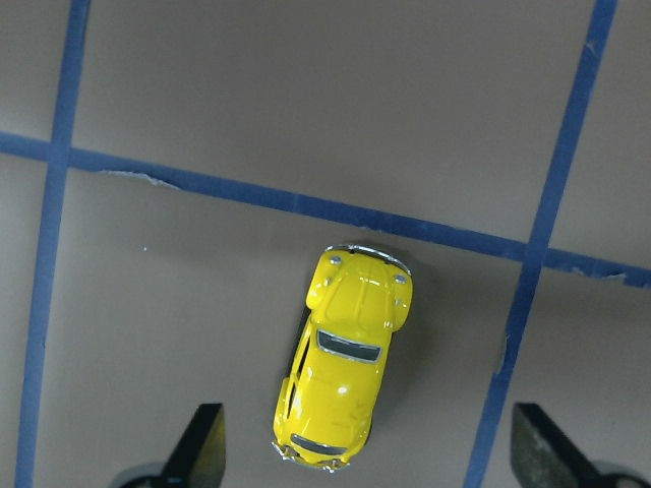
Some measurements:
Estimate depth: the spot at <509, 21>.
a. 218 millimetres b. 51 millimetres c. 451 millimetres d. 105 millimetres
a
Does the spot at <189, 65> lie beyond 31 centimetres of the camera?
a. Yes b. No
b
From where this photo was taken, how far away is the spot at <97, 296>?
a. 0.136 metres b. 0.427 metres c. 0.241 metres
c
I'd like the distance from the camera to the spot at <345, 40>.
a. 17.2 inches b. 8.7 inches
b
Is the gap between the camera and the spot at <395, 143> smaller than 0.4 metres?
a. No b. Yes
b
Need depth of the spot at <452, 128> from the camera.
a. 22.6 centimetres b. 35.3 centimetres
a
